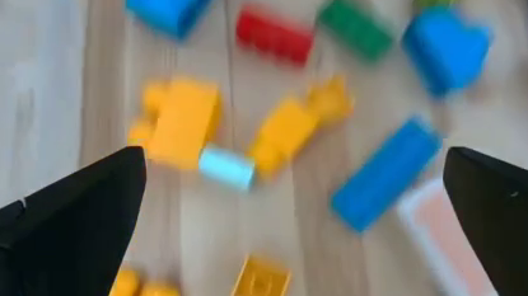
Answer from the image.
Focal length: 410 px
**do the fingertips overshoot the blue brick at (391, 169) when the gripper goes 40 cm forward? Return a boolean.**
true

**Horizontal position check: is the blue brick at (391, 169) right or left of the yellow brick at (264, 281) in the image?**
right

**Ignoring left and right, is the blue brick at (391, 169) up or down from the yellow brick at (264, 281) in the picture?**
up

